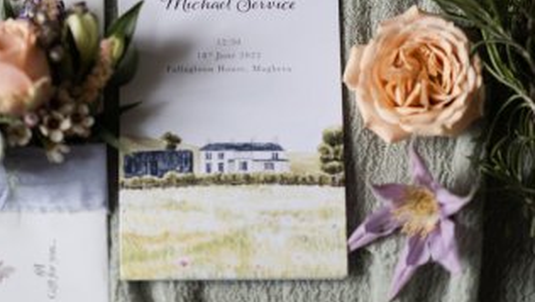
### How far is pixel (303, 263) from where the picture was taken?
772 mm

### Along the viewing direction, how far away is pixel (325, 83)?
786 mm

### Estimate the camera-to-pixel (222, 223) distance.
775 mm

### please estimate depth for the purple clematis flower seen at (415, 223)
756 mm

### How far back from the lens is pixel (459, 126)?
758 mm

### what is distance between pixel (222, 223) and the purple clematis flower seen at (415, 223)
86 mm

